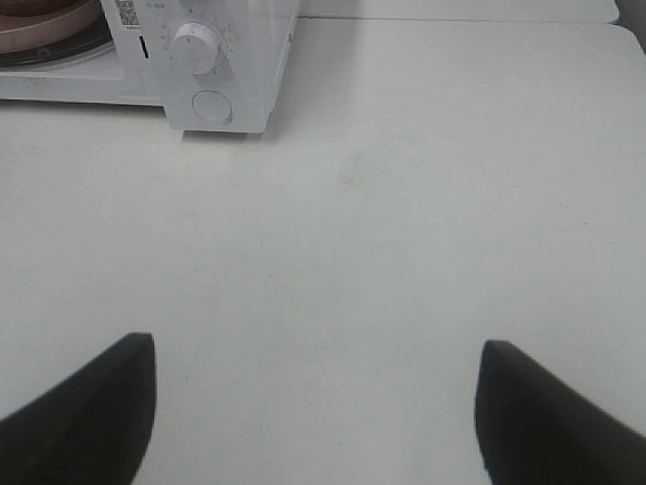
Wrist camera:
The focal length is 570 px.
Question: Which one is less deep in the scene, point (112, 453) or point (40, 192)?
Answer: point (112, 453)

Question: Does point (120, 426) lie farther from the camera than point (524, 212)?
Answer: no

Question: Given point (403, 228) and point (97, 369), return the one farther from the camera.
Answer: point (403, 228)

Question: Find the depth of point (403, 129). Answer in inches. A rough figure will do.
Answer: ~22 inches

